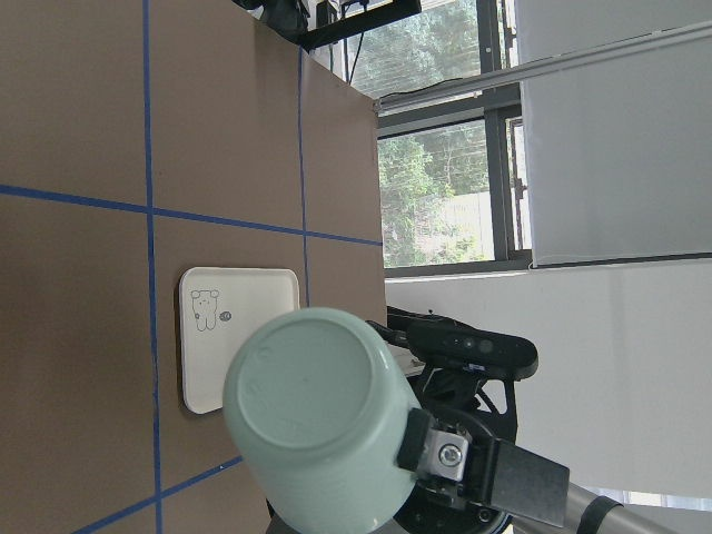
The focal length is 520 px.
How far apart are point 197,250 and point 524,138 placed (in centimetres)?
202.7

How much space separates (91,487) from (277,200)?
578 mm

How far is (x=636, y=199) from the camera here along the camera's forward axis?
2204 millimetres

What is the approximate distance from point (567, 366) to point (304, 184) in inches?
66.69

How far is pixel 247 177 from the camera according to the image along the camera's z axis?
36.54 inches

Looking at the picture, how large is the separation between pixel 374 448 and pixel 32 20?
2.133 feet

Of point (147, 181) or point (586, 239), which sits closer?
point (147, 181)

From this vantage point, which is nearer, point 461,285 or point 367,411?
point 367,411

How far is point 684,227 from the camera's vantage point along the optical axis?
2.117 meters

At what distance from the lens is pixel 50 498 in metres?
0.581

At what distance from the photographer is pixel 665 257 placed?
215.2 centimetres

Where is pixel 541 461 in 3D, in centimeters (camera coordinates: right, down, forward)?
(8.3, 8.6, 23.2)

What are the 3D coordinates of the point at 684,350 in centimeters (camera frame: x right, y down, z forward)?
(131.7, 32.8, 206.2)

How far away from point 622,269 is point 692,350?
1.345 feet

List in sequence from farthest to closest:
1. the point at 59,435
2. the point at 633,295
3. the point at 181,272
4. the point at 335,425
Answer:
the point at 633,295 > the point at 181,272 > the point at 59,435 > the point at 335,425

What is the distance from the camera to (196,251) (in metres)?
0.806

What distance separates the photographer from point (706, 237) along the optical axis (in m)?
2.077

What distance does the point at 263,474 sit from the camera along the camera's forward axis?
0.221 m

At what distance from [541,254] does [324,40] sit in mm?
1576

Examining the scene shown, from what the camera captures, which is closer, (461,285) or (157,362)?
(157,362)

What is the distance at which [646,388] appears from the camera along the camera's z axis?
212.7cm

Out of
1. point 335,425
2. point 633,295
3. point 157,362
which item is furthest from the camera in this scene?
point 633,295

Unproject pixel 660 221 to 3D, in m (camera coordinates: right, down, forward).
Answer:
(1.274, -0.198, 2.159)
